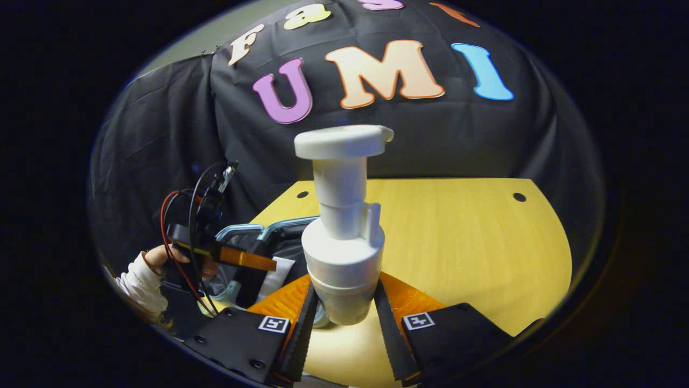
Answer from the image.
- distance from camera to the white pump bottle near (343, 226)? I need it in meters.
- 0.081 meters.
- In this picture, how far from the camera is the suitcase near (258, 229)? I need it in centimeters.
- 49.1 centimeters.
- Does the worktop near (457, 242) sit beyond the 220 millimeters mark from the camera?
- Yes.
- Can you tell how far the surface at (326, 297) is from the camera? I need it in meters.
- 0.101 meters.
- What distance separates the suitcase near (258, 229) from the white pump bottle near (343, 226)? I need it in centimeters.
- 50.2 centimeters.
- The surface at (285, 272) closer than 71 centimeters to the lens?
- Yes.
